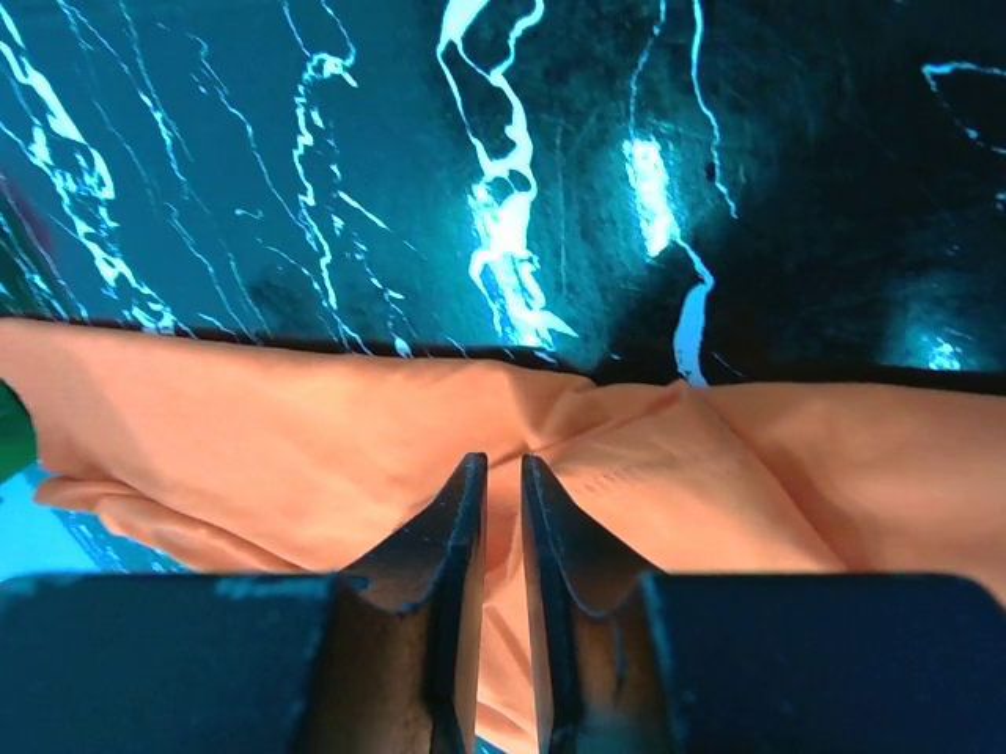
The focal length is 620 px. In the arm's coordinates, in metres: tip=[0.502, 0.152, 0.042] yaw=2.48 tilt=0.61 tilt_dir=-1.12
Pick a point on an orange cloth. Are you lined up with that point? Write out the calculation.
Orange cloth: pixel (228, 456)
Going straight down, the gripper lands at: (538, 424)
Offset right in the image ≈ -0.182 m
Offset up in the image ≈ -0.104 m
Image right, in the arm's axes = (cos(yaw), sin(yaw)) = (cos(2.48), sin(2.48)) = (-0.789, 0.614)
Image up, in the arm's axes = (-sin(yaw), cos(yaw)) = (-0.614, -0.789)
Move = offset right * image right + offset up * image up = -0.182 * (-0.789, 0.614) + (-0.104) * (-0.614, -0.789) = (0.207, -0.030) m
New position = tip + move = (0.502, 0.152) + (0.207, -0.030) = (0.709, 0.122) m
Length of the move = sqrt(0.207^2 + (-0.030)^2) = 0.209 m
Lined up (within 0.02 m)? 0.209 >= 0.02, so no
